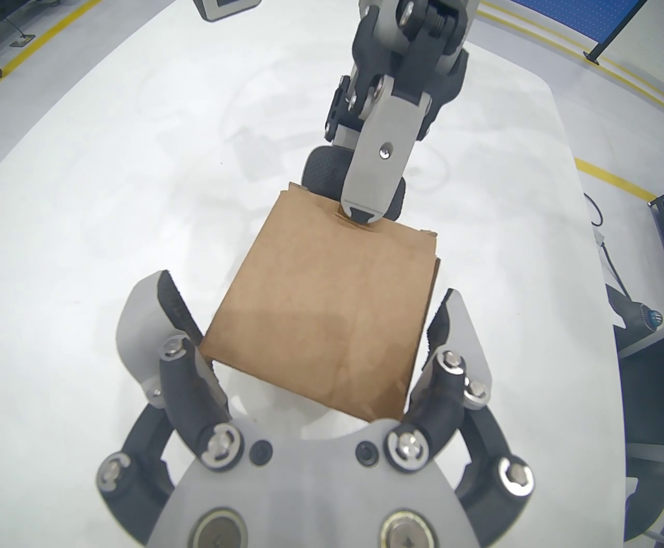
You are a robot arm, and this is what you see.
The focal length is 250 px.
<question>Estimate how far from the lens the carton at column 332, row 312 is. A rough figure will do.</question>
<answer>10 centimetres</answer>
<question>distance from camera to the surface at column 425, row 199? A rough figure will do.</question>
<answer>24 centimetres</answer>
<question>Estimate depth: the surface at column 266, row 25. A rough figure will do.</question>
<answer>31 centimetres</answer>
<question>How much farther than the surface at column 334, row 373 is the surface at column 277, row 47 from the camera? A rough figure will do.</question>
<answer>20 centimetres</answer>
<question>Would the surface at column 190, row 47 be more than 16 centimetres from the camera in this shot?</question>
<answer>Yes</answer>
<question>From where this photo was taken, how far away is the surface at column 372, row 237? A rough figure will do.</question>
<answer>12 centimetres</answer>
